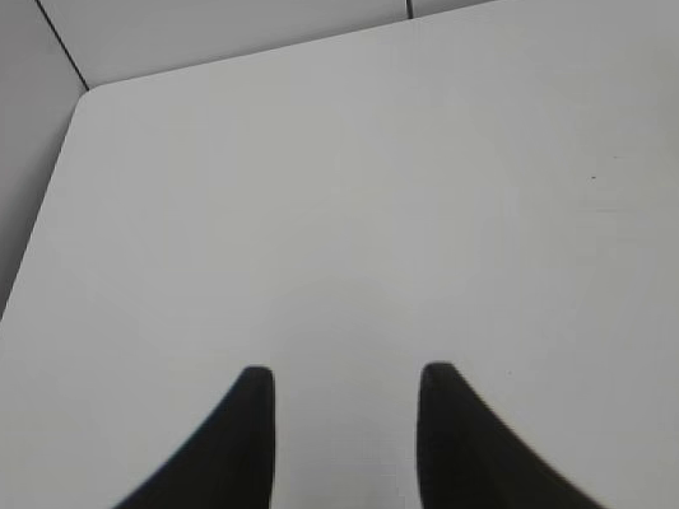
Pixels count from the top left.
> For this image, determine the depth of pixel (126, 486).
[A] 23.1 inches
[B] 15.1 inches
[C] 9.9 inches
B
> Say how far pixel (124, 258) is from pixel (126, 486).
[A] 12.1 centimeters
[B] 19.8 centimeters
B
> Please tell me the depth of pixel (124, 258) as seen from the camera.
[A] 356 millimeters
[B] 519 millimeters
B
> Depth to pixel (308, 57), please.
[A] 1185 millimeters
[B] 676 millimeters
B
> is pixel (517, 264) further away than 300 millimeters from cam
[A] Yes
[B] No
A
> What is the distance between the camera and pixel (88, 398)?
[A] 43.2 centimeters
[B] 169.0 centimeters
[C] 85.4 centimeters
A
